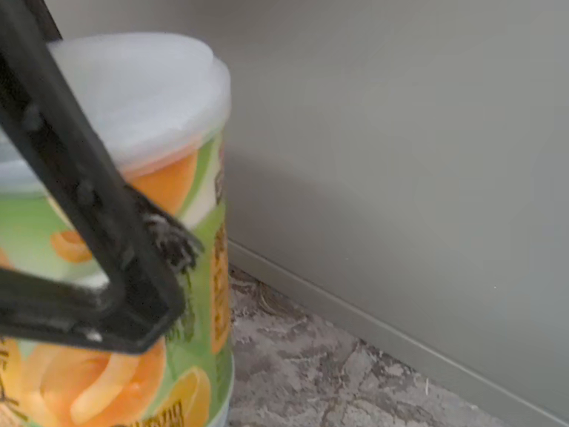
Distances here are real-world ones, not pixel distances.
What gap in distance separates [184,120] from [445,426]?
23.2 cm

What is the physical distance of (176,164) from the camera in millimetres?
95

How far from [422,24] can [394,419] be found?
0.178 meters

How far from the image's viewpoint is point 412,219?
0.781 feet

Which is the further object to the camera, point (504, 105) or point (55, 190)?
point (504, 105)

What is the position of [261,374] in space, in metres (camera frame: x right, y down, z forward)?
(-0.015, 0.084, 0.284)

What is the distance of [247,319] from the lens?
309mm

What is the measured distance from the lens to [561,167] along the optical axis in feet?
0.638

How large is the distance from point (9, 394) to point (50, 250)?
4.1cm

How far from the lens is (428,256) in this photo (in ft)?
0.805

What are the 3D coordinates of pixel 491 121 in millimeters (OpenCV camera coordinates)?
(66, -29, 196)

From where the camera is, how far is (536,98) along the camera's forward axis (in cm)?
18.5

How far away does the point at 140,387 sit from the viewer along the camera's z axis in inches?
4.22

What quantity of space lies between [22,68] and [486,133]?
170 millimetres

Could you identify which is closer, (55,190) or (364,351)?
(55,190)

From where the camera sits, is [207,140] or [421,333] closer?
[207,140]

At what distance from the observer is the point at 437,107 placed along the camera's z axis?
20.3 cm

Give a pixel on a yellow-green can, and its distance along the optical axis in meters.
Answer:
(80, 376), 0.099 meters
